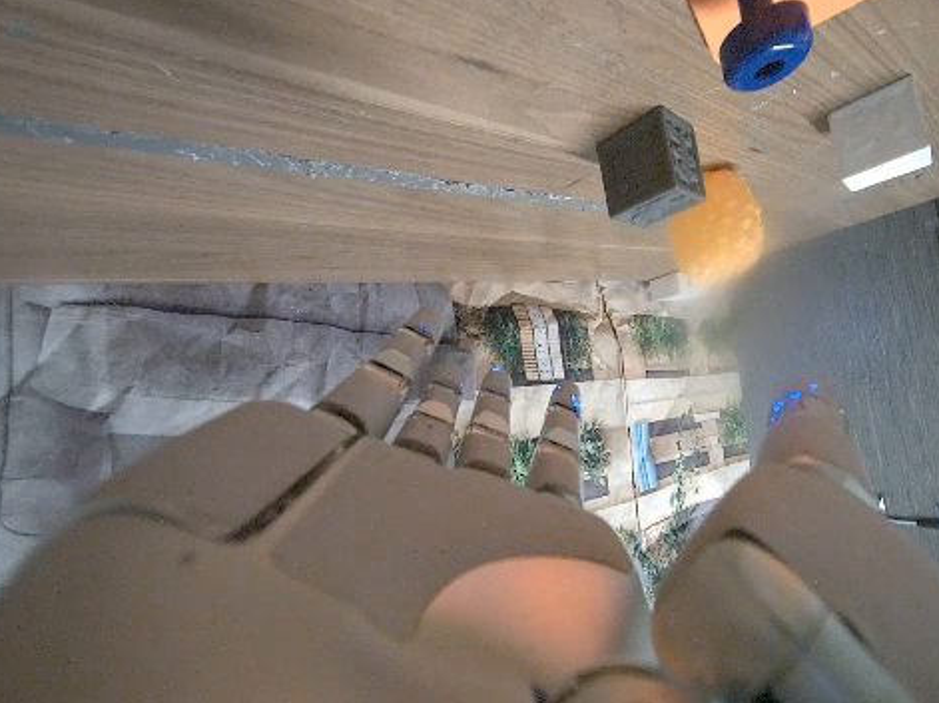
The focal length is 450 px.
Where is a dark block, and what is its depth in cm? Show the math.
Position in the image: (652, 160)
Opposite edges: (602, 177), (699, 155)
Size in pixels = sqrt((699 - 602)^2 + (177 - 155)^2) = 99 px
Real size: about 7.0 cm
Distance from the camera = focal length * real size / size in pixels = 450 * 7.0 / 99 = 31.8 cm
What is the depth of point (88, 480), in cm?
37.7
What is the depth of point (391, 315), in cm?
58.1
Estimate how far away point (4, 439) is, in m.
0.354
